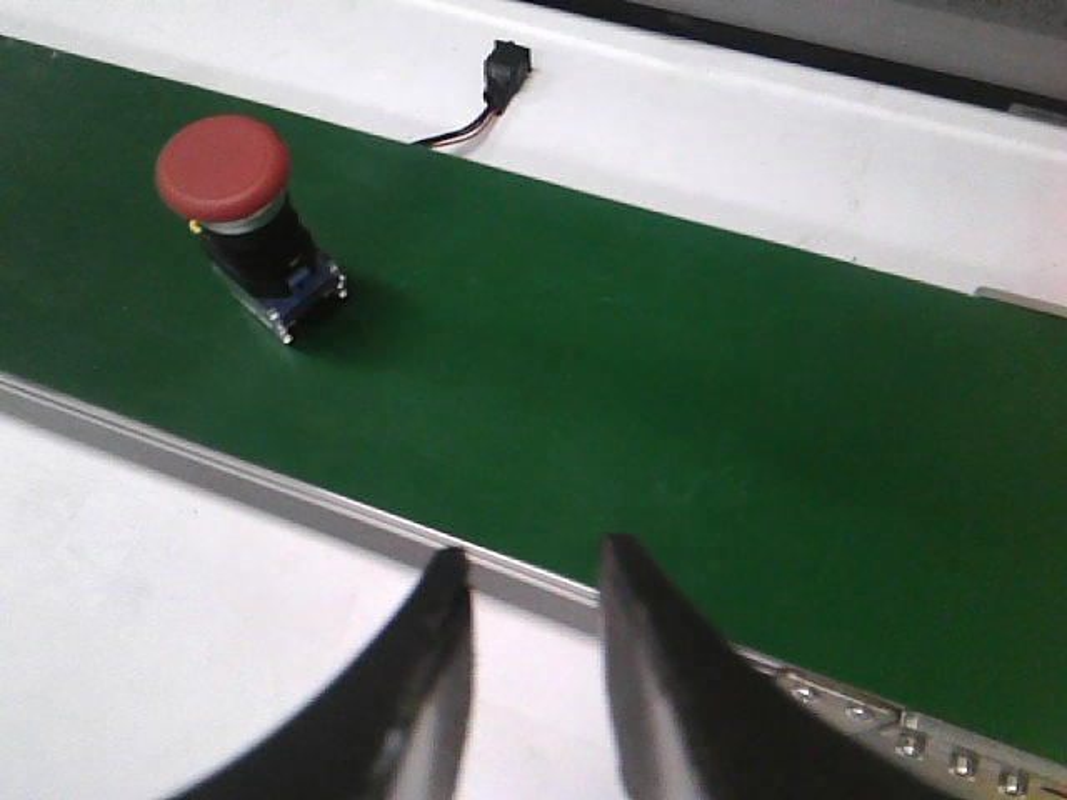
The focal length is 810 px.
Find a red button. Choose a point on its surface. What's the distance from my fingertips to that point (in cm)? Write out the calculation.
Where the fingertips would meet: pixel (544, 604), depth: about 11.7 cm
Red button: pixel (224, 165), depth: about 23.2 cm
Forward = object depth - fingertip depth = 23.2 - 11.7 = 11.5 cm
Right of the fingertips: about -9.0 cm
Down from the fingertips: about -9.3 cm
Total distance = sqrt(forward^2 + right^2 + down^2) = sqrt(11.5^2 + (-9.0)^2 + (-9.3)^2) = 17.3 cm
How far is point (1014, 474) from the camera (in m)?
0.265
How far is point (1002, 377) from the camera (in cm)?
28.0
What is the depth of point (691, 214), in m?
0.401
